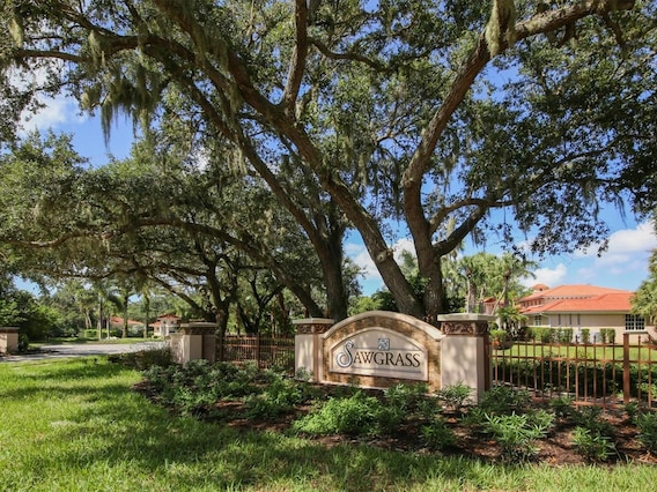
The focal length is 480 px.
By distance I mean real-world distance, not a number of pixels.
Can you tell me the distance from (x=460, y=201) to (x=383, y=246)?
239cm

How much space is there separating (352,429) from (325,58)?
920cm

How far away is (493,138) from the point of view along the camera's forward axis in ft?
35.4

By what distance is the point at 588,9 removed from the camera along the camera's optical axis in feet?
23.4

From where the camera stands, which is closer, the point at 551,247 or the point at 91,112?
the point at 91,112

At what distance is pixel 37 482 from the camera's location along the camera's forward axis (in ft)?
14.2

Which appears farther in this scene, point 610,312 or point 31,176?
point 610,312

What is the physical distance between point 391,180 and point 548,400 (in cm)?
657

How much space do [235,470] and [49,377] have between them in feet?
32.4

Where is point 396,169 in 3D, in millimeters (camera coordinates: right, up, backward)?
(1739, 1976, -12437)

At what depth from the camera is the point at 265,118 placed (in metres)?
10.1

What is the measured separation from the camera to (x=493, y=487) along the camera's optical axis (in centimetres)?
411

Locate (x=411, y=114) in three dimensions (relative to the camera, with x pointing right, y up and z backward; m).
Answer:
(2.12, 3.37, -12.43)

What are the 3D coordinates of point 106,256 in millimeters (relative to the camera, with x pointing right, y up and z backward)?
(-7321, -363, -16051)

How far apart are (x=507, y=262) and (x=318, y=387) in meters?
30.8

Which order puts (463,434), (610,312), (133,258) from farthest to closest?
(610,312) → (133,258) → (463,434)

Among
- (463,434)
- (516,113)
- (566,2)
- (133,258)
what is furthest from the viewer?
(133,258)

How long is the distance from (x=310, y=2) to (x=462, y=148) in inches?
203

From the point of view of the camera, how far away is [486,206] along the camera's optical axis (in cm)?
1102

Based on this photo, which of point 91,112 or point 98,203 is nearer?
point 91,112

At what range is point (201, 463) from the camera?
15.7 feet

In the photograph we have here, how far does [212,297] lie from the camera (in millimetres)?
19335

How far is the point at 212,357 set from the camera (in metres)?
14.0
